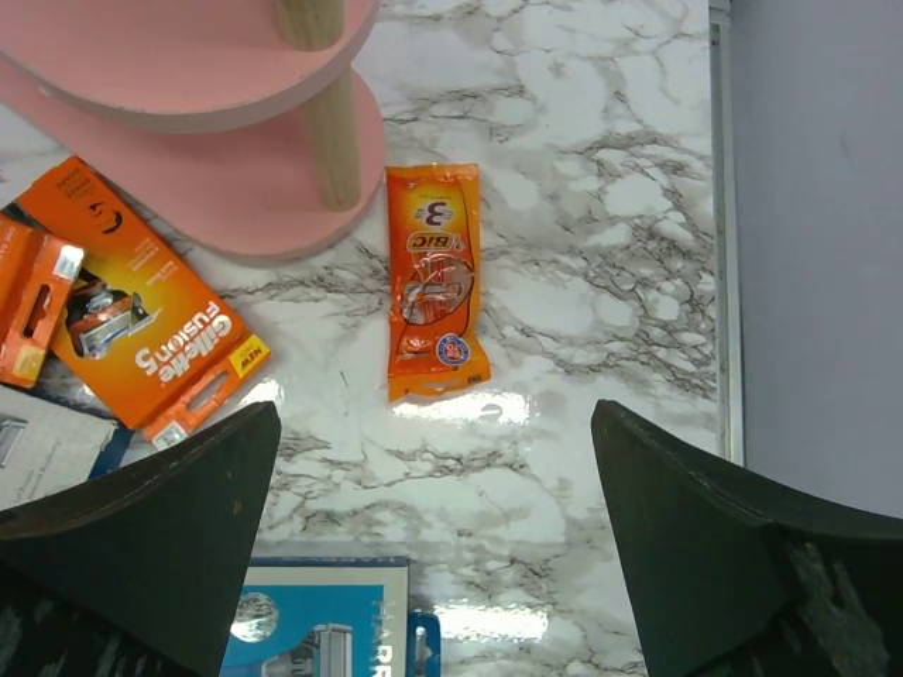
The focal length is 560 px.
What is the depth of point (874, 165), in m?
0.365
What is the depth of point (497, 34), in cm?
47.8
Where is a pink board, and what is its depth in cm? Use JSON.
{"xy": [236, 189], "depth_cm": 39.2}
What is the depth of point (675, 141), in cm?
47.9
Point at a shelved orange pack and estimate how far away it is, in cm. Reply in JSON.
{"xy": [38, 267], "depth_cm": 34.9}
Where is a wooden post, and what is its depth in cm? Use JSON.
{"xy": [312, 24], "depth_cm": 22.4}
